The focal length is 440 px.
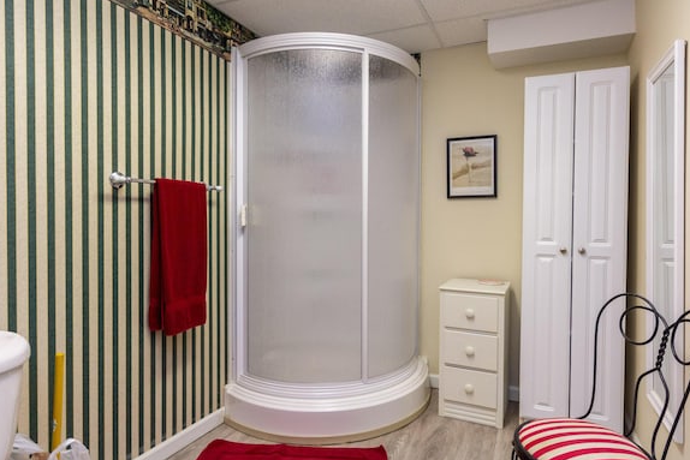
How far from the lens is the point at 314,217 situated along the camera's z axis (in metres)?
2.45

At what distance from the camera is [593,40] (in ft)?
7.75

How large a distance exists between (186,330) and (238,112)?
1.26 metres

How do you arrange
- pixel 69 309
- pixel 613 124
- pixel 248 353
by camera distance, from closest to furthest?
pixel 69 309
pixel 613 124
pixel 248 353

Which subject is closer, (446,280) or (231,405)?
(231,405)

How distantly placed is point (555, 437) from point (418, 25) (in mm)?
2297

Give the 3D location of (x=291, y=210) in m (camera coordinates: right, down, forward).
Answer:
(-0.30, -0.11, 2.47)

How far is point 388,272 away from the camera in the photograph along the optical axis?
8.69 ft

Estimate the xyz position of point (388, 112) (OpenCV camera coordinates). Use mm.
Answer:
(263, -702, 2600)

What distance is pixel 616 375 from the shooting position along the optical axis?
7.29 feet

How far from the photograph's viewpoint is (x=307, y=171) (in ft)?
8.05

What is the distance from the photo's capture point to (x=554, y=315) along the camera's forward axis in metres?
2.34

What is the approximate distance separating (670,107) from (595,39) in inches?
35.3

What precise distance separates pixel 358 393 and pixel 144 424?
3.54ft

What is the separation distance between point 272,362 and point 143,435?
2.32 feet

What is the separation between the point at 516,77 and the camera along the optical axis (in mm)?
2796

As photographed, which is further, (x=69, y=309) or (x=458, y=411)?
(x=458, y=411)

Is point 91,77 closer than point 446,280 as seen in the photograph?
Yes

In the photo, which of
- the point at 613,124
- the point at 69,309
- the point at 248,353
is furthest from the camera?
the point at 248,353

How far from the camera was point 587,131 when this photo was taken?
2253 mm

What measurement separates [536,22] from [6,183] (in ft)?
8.68

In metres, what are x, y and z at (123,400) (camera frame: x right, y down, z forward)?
(-0.99, 0.76, 1.99)

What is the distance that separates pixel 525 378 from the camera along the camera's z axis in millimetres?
2423
